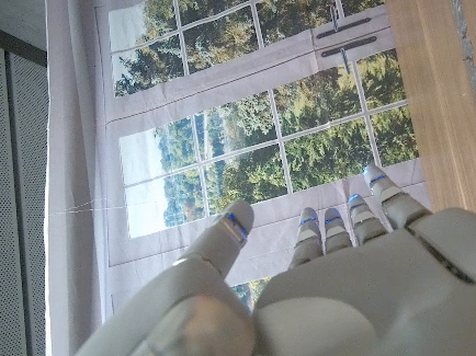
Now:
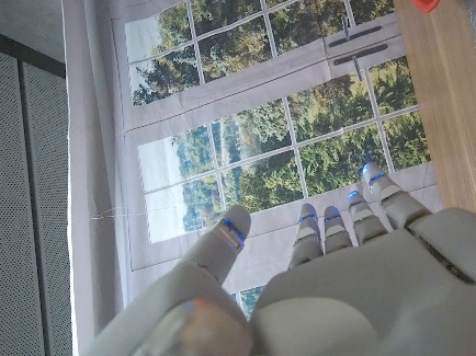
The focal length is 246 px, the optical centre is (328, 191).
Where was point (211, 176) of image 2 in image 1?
[193, 170]
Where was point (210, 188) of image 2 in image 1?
[192, 183]
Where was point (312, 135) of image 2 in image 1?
[297, 128]
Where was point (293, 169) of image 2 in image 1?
[277, 163]
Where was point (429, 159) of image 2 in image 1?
[417, 155]
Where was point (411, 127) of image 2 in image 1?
[400, 122]
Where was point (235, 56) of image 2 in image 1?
[220, 47]
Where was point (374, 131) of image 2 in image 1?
[361, 126]
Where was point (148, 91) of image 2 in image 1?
[131, 82]
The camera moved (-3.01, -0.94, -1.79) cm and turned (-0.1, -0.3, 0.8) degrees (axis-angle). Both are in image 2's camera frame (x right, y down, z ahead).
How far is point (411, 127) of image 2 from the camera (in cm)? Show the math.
Match in image 1: (400, 122)
Lens distortion: small, but non-square pixels can throw off triangulation
Depth ≈ 55.0 cm
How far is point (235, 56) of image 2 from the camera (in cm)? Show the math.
Match in image 1: (220, 47)
Lens distortion: small, but non-square pixels can throw off triangulation
Depth ≈ 63.1 cm
